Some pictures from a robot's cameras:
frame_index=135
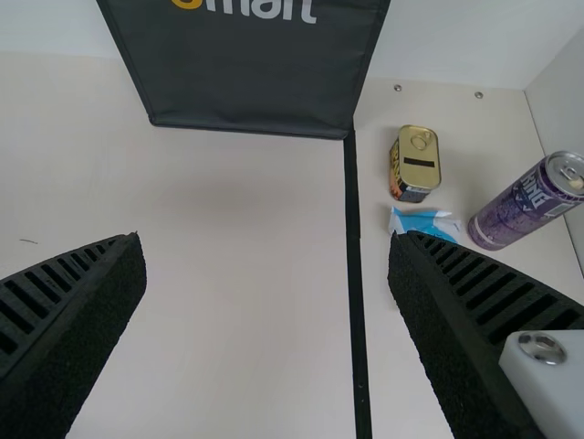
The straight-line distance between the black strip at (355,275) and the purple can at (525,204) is twenty centimetres.
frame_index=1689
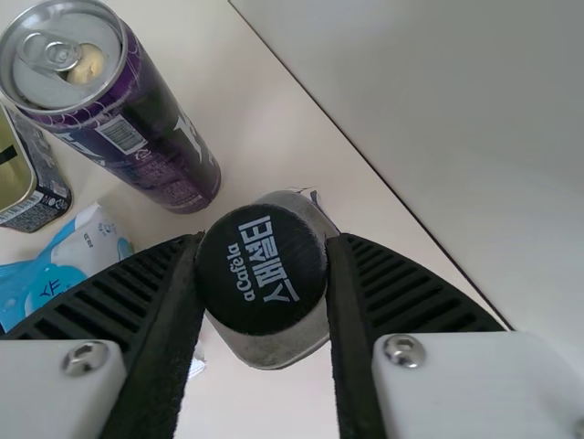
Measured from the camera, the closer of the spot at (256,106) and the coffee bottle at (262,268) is the coffee bottle at (262,268).
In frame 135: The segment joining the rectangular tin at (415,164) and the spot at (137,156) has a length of thirty-eight centimetres.
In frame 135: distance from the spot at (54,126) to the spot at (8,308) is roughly fifty-four centimetres
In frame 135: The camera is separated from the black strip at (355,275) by forty-five centimetres.
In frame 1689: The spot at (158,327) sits eight centimetres from the camera.
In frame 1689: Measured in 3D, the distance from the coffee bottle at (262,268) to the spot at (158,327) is three centimetres.
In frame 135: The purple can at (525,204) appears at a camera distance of thirty-eight centimetres.
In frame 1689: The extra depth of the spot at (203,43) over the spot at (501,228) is eleven centimetres.
